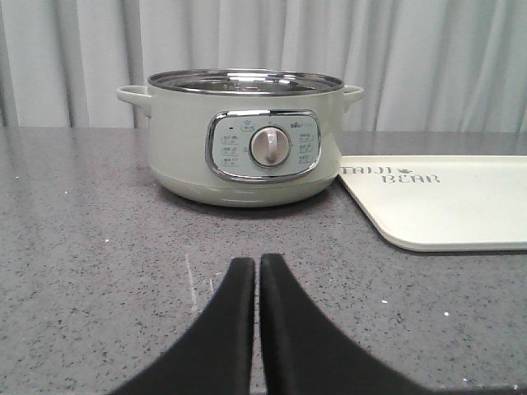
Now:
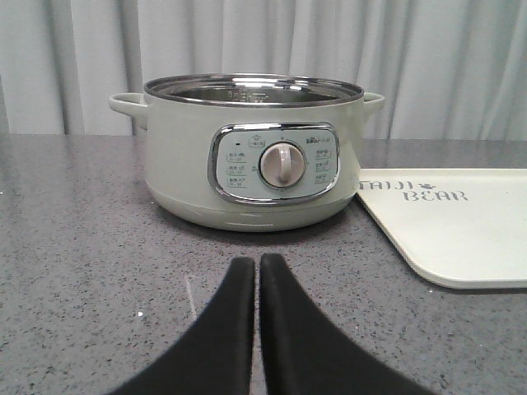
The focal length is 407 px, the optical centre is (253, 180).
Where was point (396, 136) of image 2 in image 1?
[381, 128]
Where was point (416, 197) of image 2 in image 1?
[393, 180]
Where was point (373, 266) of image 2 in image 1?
[349, 234]
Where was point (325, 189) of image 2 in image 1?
[308, 169]
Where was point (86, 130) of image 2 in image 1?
[90, 123]
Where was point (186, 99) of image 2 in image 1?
[186, 90]
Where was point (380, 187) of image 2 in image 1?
[361, 171]
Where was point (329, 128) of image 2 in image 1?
[311, 115]
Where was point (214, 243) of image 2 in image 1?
[211, 217]
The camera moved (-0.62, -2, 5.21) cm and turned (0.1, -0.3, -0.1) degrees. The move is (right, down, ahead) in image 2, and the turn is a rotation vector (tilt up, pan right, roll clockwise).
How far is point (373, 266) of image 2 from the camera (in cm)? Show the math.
In image 1: (349, 234)
Lens distortion: small
With the camera's turn undone = (349, 234) rotated by (-0.1, 0.3, 0.1) degrees = (351, 235)
Shift in y = 235 - 266 = -31 px
Pixels from centre = 235 - 180 = 55 px
Depth = (focal length · move down - pixels from centre · move ahead) / shift = (407 · (-2) - 55 · 5.21) / (-31) = (-814 - 286.55) / (-31) = -1100.55 / (-31) = 35.5 cm
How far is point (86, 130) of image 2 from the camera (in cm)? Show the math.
In image 1: (90, 123)
Lens distortion: small
With the camera's turn undone = (90, 123) rotated by (-0.1, 0.3, 0.1) degrees = (93, 124)
Shift in x = 93 - 86 = 7 px, too small to triangulate
Estimated depth ≈ 77.7 cm
